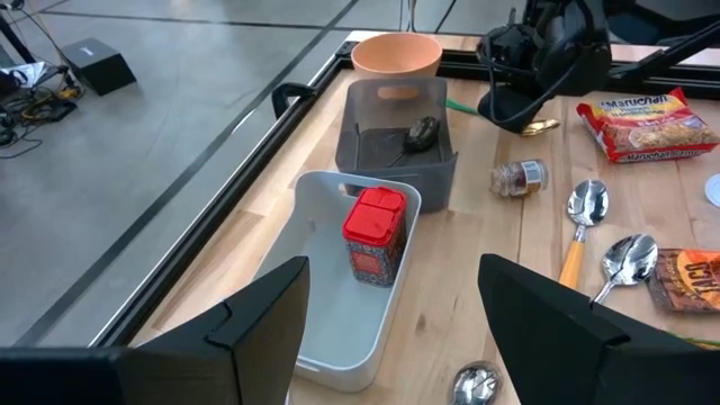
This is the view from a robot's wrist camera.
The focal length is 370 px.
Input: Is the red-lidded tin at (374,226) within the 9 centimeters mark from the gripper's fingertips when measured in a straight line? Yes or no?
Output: no
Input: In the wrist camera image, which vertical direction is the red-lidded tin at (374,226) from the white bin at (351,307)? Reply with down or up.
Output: up
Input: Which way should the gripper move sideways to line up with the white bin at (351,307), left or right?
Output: left
